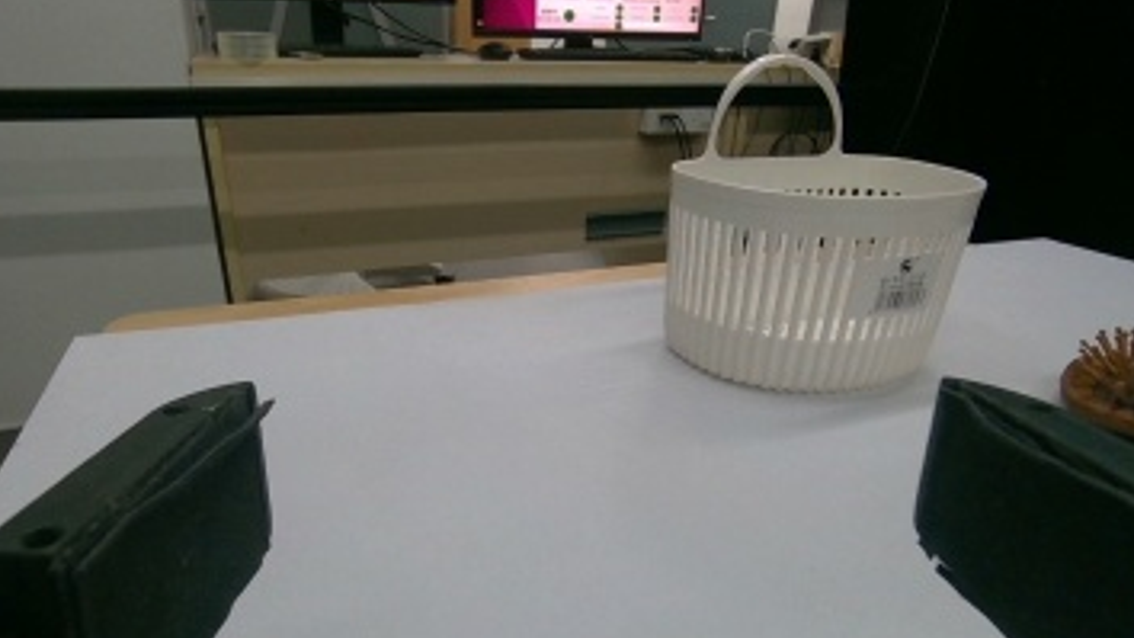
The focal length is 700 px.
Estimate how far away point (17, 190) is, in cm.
119.8
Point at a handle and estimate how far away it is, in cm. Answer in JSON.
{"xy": [776, 59], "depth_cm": 37.6}
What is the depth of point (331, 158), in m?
1.373
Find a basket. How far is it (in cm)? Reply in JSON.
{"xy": [815, 242], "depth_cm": 31.0}
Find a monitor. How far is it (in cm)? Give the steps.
Location: (575, 11)
Edges: (472, 14), (703, 14)
Span in pixels = 703 - 472 = 231 px
Real span ≈ 60.7 cm
Depth = focal length × real span / span in pixels = 700 × 60.7 / 231 = 183.9 cm
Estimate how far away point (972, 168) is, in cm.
143.8
